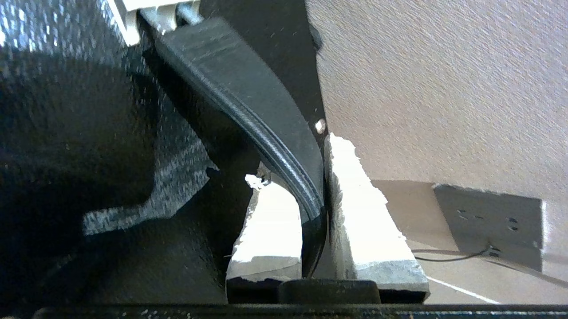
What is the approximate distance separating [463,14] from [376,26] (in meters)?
0.053

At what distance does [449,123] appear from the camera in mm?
235

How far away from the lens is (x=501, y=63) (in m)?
0.175

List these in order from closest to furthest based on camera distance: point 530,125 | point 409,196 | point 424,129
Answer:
point 530,125
point 424,129
point 409,196

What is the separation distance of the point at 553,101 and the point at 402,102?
0.096 metres

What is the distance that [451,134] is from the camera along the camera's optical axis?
242mm

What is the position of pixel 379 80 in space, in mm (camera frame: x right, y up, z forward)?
(80, 67, 236)

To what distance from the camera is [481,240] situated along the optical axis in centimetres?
35.2

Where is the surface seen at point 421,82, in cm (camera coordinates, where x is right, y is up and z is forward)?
(10.7, 6.0, 21.6)

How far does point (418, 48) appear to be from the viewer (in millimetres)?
195

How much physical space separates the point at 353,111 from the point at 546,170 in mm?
164

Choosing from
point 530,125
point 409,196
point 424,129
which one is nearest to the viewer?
point 530,125

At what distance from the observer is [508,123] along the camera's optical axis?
8.10 inches

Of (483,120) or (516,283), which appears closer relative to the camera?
(483,120)

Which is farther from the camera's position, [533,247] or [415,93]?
[533,247]

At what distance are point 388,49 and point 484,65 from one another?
0.205ft

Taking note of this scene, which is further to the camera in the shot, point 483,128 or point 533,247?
point 533,247

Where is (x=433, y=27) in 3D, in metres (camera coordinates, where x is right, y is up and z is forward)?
(0.096, 0.086, 0.179)

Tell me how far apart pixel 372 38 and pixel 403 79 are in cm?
4.2

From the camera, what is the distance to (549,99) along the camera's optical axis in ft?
0.585

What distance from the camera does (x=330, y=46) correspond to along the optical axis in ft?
0.760

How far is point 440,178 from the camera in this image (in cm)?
29.8

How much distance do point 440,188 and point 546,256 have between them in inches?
5.68
